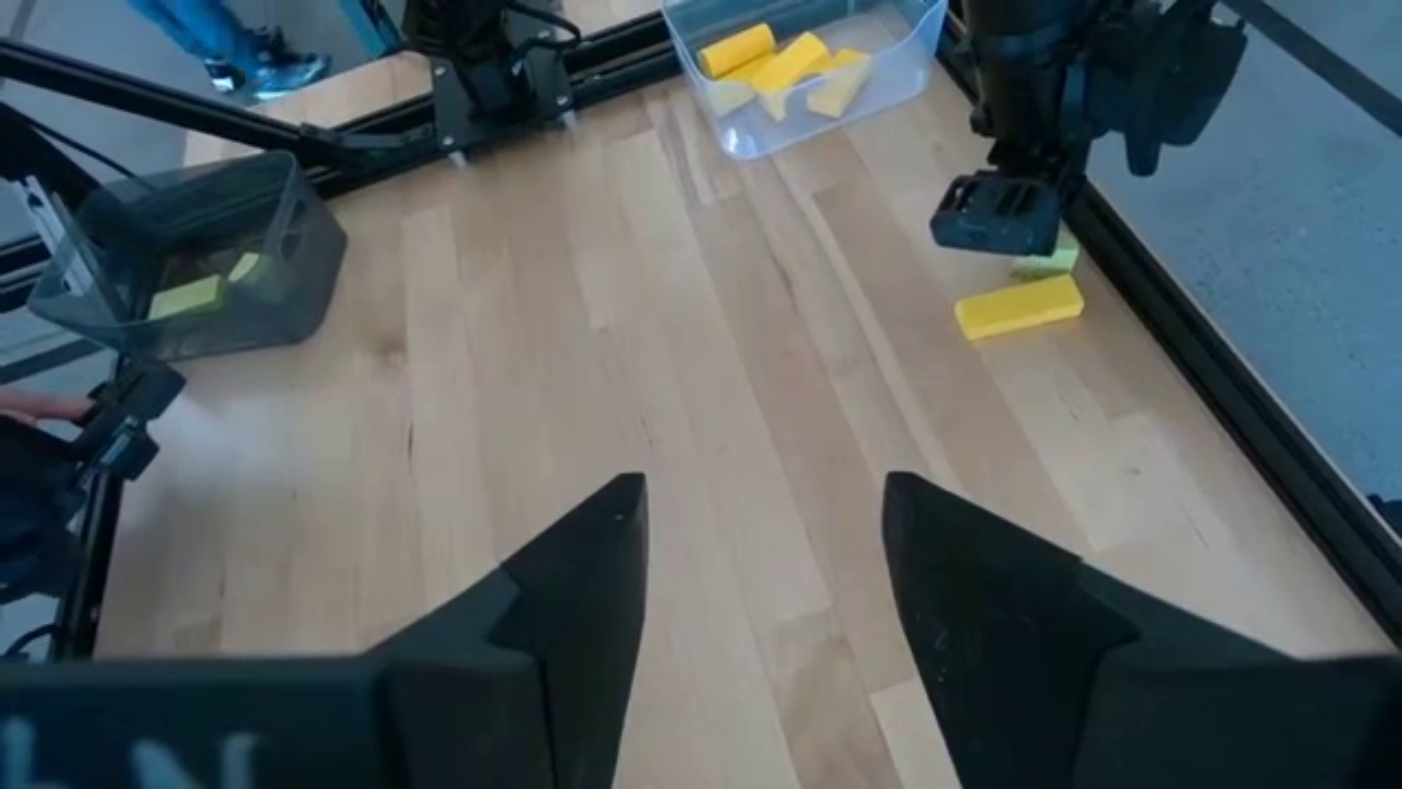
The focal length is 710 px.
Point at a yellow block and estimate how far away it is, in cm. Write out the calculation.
Position in the image: (1030, 305)
Edge pixels: (959, 321), (1078, 293)
Size in pixels = √((1078 - 959)² + (321 - 293)²) = 122 px
Physical size ≈ 7.6 cm
Distance = focal length · physical size / size in pixels = 710 · 7.6 / 122 = 44.2 cm
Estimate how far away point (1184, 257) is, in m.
1.338
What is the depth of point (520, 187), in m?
0.610
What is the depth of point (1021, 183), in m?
0.358
